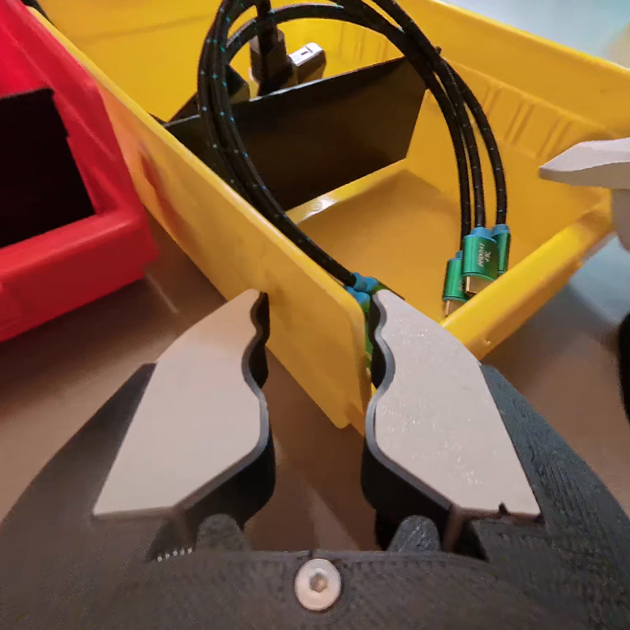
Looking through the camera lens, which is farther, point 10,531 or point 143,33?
point 143,33

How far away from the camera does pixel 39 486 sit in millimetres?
65

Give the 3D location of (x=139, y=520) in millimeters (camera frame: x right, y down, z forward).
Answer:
(-28, 33, 61)

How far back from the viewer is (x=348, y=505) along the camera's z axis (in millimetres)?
158

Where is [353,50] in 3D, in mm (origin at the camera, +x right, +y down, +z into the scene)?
(29, -196, 289)

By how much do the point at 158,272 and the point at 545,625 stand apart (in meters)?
0.23

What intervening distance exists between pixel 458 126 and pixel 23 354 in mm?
258

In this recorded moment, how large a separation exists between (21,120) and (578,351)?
312 mm

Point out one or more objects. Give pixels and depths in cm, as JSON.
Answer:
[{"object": "yellow bin", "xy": [532, 86], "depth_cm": 21.6}]

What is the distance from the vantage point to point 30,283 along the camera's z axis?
16.6 cm

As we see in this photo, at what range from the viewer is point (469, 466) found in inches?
2.70

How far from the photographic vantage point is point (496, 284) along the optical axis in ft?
0.48

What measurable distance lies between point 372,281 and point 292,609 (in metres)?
0.12

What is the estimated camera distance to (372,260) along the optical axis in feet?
0.80

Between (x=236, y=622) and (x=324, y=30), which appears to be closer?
(x=236, y=622)

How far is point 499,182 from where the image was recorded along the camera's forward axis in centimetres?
20.7

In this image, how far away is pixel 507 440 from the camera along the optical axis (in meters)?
0.07

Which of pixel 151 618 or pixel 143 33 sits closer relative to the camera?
pixel 151 618
